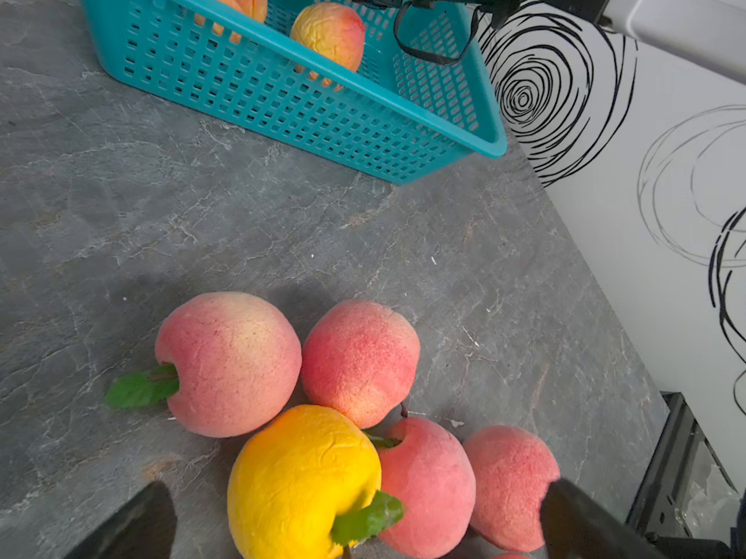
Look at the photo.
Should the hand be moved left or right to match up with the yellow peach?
left
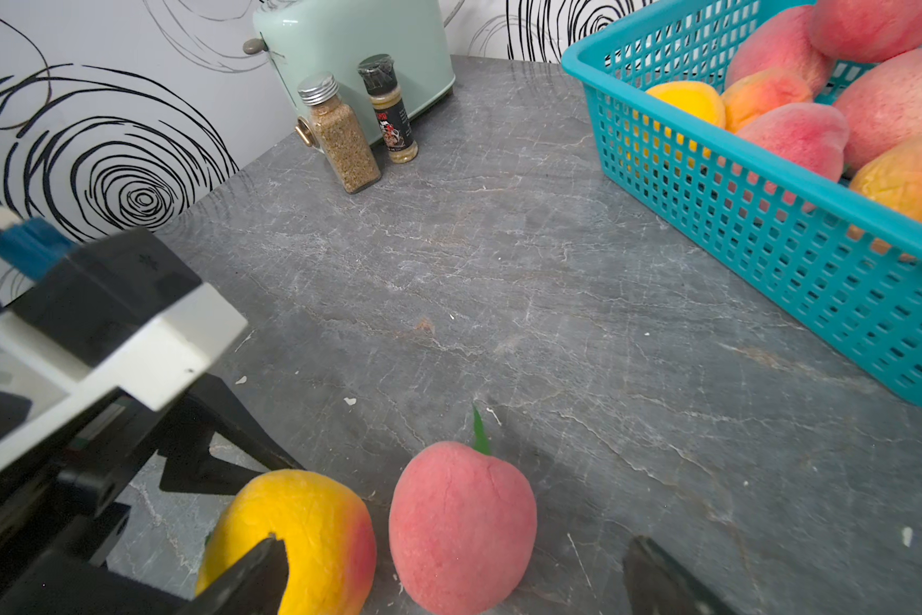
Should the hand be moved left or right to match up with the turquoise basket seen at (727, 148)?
right
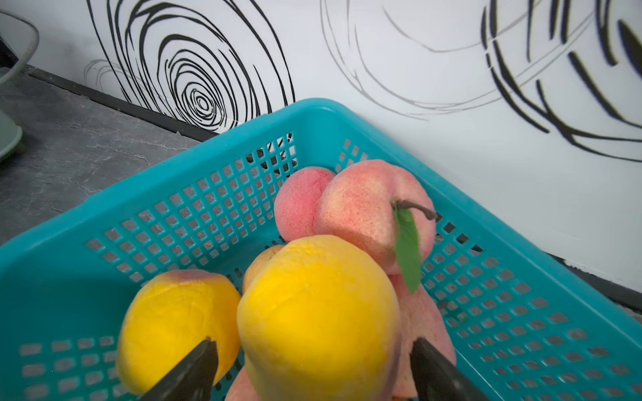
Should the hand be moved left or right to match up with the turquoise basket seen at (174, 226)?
left
